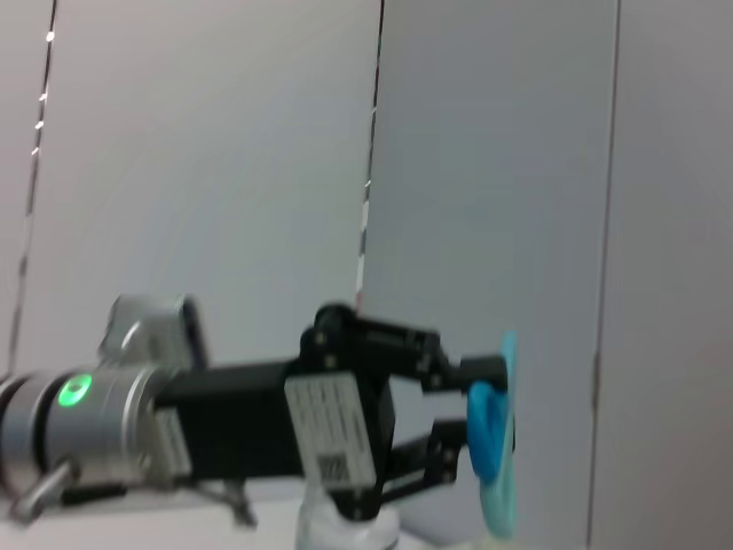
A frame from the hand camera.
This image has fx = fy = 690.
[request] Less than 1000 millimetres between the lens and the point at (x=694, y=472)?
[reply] Yep
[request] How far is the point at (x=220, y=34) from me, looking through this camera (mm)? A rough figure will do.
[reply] 836 millimetres
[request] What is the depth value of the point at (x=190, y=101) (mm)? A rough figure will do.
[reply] 817 millimetres
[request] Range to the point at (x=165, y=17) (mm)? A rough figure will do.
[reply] 801 millimetres
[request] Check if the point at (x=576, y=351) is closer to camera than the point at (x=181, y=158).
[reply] Yep
